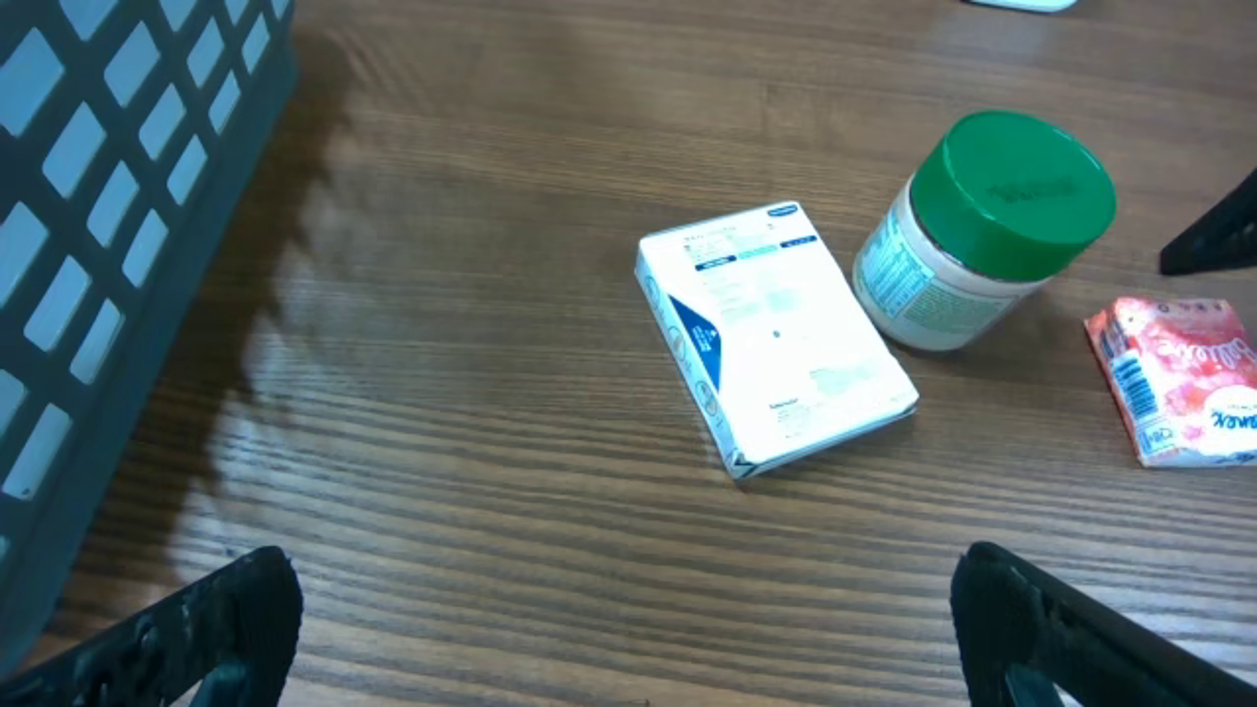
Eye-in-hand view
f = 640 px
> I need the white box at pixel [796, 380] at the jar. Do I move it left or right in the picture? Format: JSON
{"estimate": "right"}
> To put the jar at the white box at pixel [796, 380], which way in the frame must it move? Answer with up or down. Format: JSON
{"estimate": "down"}
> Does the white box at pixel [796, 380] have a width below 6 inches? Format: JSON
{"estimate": true}
